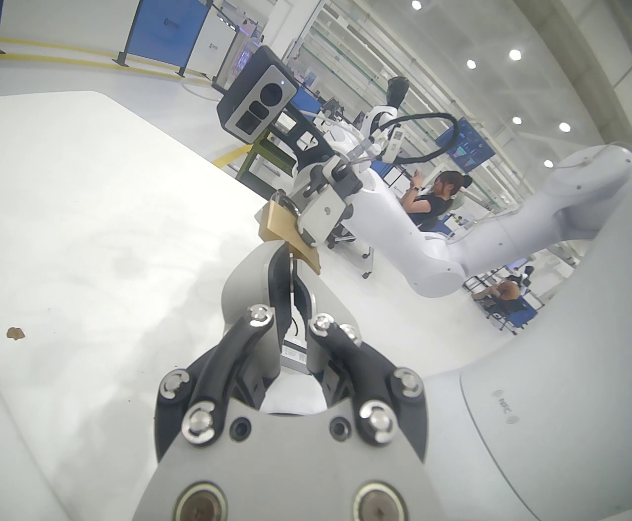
Pixel x=332, y=42 farther than pixel x=299, y=143 by, in m? Answer: 3.95
Which of the two, pixel x=412, y=199 or pixel x=366, y=186, is further from the camera? Answer: pixel x=412, y=199
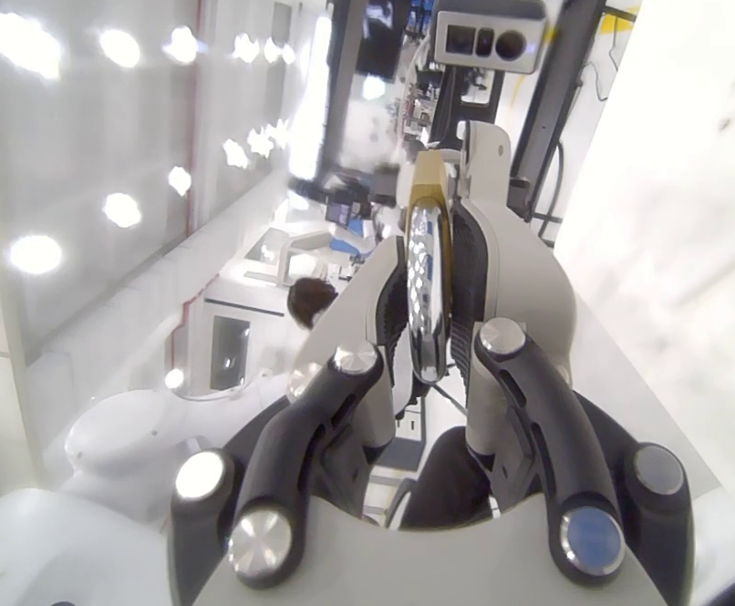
Pixel x=271, y=128 farther than the lock at x=422, y=184 by, in m? Answer: 6.09
Which of the two, pixel x=582, y=211 or pixel x=181, y=302, is further from the camera? Answer: pixel x=181, y=302
